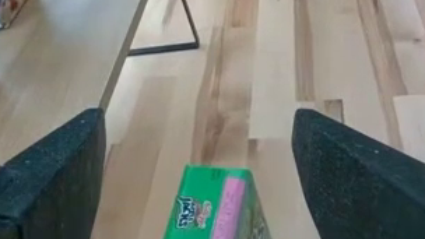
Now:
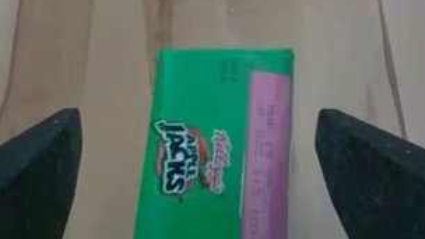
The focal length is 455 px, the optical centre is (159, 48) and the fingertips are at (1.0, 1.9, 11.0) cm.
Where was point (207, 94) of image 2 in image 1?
[203, 185]
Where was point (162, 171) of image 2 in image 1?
[178, 218]
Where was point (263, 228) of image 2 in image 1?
out of view
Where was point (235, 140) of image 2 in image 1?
[213, 206]
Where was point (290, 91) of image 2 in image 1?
[244, 189]
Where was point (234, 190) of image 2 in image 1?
[209, 227]
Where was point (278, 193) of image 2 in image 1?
[230, 231]
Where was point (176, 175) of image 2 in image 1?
[184, 220]
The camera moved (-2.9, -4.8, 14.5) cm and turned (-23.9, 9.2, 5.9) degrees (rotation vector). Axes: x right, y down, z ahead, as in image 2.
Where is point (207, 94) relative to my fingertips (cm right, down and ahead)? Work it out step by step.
Same point in image 1: (203, 185)
Lens distortion: small
With the camera's turn undone = (203, 185) rotated by (23.9, -9.2, -5.9) degrees = (132, -11)
Disparity in y = -11 - 94 = -105 px
Pixels from centre = -11 - 48 = -59 px
Depth = (focal length × move down - pixels from centre × move ahead) / disparity = (455 × (-4.8) - (-59) × 14.5) / (-105) = (-2184 - (-855.5)) / (-105) = -1328.5 / (-105) = 12.7 cm
Right of the camera = (x - centre x) × depth / focal length = (207 - 159) × 12.7 / 455 = 1.3 cm
Down from the camera = (y - centre y) × depth / focal length = (94 - 48) × 12.7 / 455 = 1.3 cm
From the fingertips = (right, down, depth) - fingertips = (1.3, 1.3, 12.7) - (1.0, 1.9, 11.0) = (0.3, -0.6, 1.7) cm
Between the fingers? no
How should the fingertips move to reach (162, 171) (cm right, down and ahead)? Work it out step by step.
Same point in image 1: (178, 218)
Lens distortion: small
With the camera's turn undone = (178, 218) rotated by (23.9, -9.2, -5.9) degrees = (112, 22)
Disparity in y = 22 - 171 = -149 px
Pixels from centre = 22 - 48 = -26 px
Depth = (focal length × move down - pixels from centre × move ahead) / disparity = (455 × (-4.8) - (-26) × 14.5) / (-149) = (-2184 - (-377)) / (-149) = -1807 / (-149) = 12.1 cm
Right of the camera = (x - centre x) × depth / focal length = (162 - 159) × 12.1 / 455 = 0.1 cm
Down from the camera = (y - centre y) × depth / focal length = (171 - 48) × 12.1 / 455 = 3.3 cm
From the fingertips = (right, down, depth) - fingertips = (0.1, 3.3, 12.1) - (1.0, 1.9, 11.0) = (-0.9, 1.4, 1.1) cm
Between the fingers? maybe
